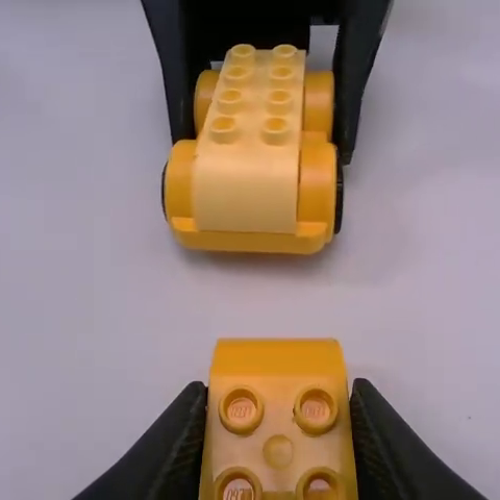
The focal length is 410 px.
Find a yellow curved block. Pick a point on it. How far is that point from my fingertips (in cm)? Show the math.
Where the fingertips would meet: at (281, 404), depth: about 9.5 cm
Yellow curved block: at (278, 427), depth: about 8.5 cm
Ahead = object depth - fingertip depth = 8.5 - 9.5 = -1.0 cm
Right of the fingertips: about -0.1 cm
Down from the fingertips: about 0.1 cm
Straight-line distance = sqrt(ahead^2 + right^2 + down^2) = sqrt((-1.0)^2 + (-0.1)^2 + 0.1^2) = 1.0 cm
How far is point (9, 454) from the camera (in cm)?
11.0
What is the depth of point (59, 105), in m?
0.208
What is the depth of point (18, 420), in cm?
11.6
